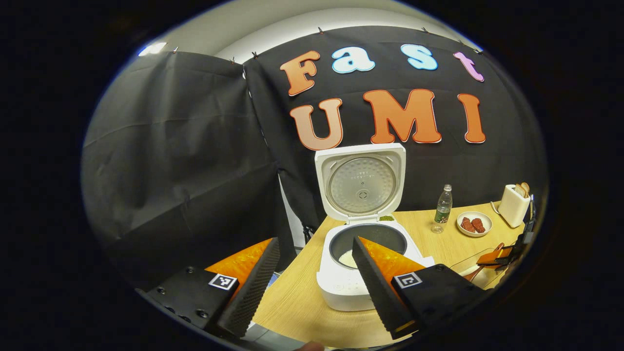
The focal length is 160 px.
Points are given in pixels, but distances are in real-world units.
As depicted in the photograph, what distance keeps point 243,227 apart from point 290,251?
61.7 centimetres

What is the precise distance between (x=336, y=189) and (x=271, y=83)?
93.6 cm

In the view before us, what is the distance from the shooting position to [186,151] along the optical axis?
1.604 ft

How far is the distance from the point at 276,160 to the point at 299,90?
53.8cm

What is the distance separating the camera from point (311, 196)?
104.5 centimetres

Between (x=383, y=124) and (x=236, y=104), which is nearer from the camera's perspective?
(x=383, y=124)

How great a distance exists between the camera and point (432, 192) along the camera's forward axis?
0.595 m

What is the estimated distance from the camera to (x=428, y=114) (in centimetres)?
50.2

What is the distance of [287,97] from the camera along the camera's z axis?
840 mm

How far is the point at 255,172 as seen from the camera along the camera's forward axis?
87.1cm

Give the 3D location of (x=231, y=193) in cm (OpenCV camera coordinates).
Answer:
(-39.0, 9.7, 68.7)

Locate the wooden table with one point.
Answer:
(302, 302)

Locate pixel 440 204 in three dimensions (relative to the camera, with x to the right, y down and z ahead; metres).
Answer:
(0.419, 0.104, 0.370)

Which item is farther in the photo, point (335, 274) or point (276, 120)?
point (276, 120)

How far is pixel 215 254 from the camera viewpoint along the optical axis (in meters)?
0.524

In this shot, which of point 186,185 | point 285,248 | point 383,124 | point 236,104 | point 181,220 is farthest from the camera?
point 285,248

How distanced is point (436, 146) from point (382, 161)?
440 millimetres

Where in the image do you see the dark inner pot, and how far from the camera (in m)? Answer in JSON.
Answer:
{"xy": [387, 240], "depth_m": 0.398}

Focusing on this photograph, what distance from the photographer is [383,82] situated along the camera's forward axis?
542mm
